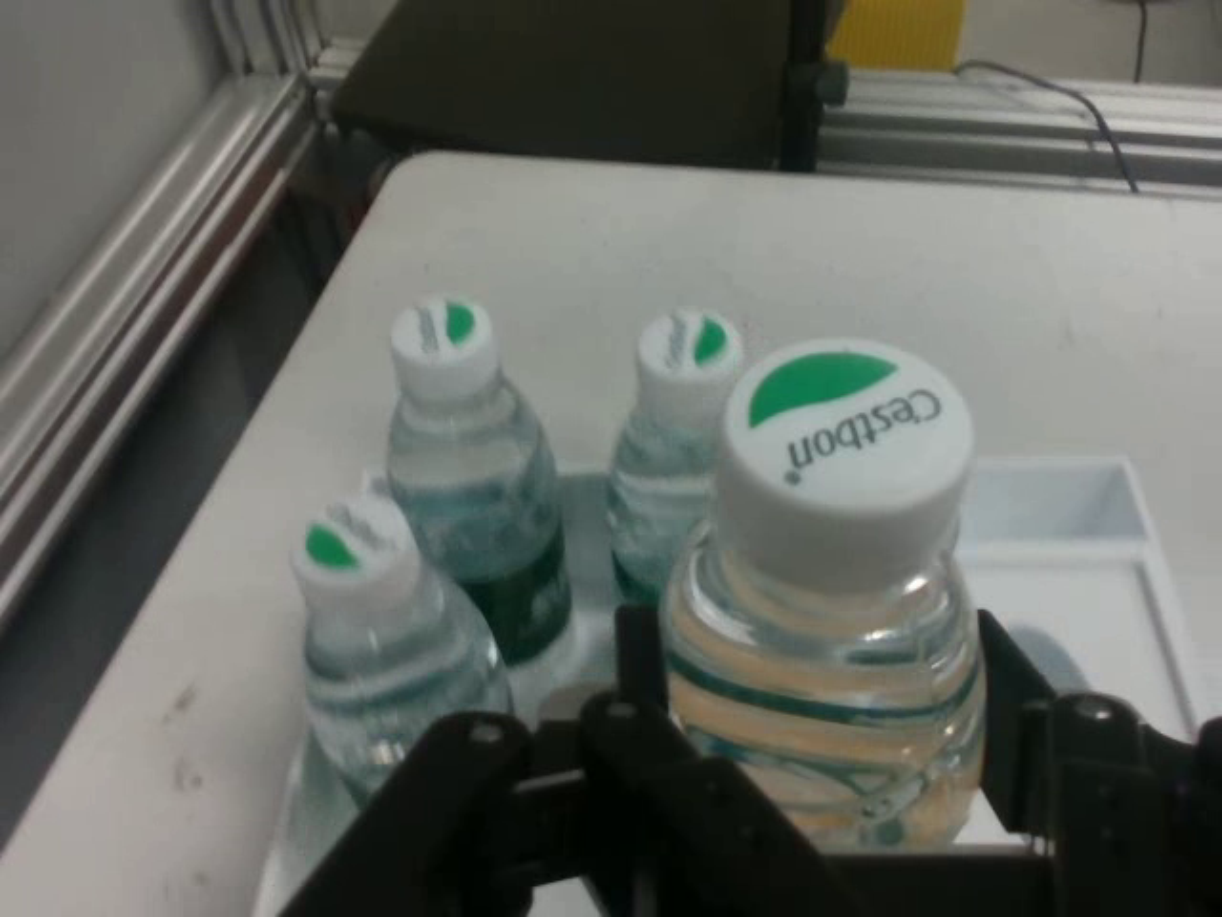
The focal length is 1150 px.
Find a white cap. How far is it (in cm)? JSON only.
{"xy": [443, 344], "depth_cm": 34.4}
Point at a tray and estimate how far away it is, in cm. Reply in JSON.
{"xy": [1058, 543], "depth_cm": 41.8}
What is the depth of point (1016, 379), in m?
0.579
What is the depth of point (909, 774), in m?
0.159
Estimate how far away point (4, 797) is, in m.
0.737
